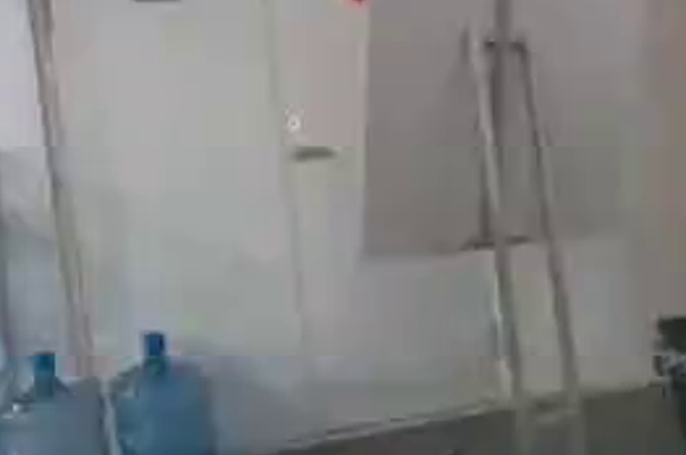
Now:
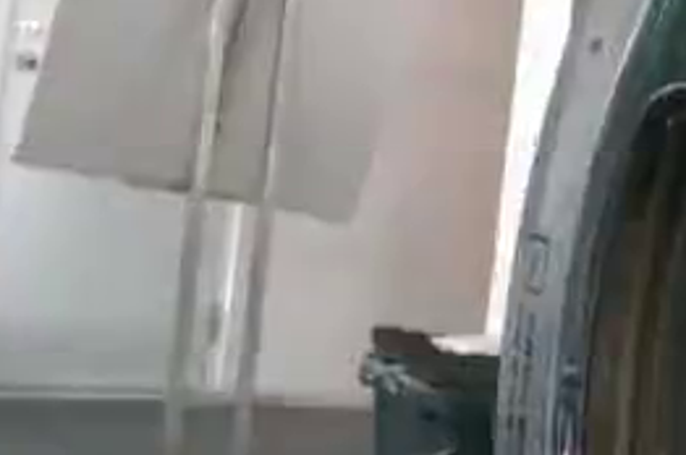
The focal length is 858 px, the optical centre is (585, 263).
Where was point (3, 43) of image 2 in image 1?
[278, 140]
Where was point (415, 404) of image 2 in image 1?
out of view
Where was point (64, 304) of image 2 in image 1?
[377, 348]
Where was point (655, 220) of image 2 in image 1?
out of view
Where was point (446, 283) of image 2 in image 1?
out of view
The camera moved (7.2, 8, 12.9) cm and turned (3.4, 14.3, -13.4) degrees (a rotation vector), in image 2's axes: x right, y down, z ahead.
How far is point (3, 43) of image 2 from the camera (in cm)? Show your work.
Match in image 1: (278, 140)
Lens distortion: too large to triangulate
Estimated depth ≈ 234.6 cm
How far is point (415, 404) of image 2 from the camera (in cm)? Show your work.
Match in image 1: out of view, so can't triangulate
Estimated depth ≈ 161.2 cm
